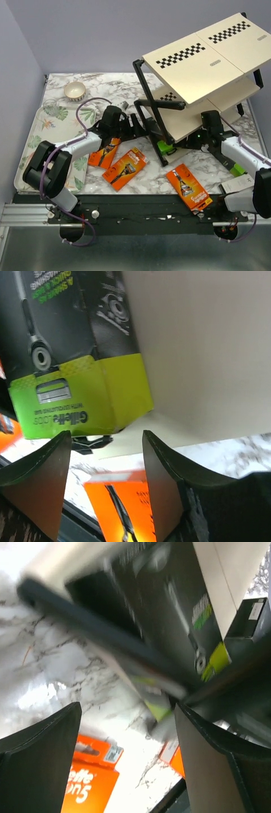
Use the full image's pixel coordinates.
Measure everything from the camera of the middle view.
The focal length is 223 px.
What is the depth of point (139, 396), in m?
0.16
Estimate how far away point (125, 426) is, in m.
0.14
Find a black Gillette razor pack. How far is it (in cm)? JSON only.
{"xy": [74, 384], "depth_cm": 13.6}
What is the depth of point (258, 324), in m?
0.14
